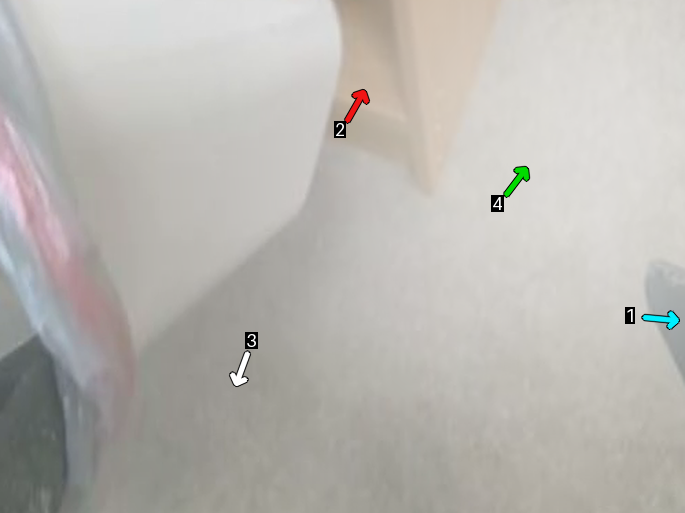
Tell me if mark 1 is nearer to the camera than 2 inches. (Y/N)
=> N.
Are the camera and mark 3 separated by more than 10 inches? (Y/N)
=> Y.
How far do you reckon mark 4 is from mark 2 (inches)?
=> 5.9 inches.
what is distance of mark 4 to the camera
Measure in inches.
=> 22.7 inches.
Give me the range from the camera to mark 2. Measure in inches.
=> 21.7 inches.
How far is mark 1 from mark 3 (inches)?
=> 18.0 inches.
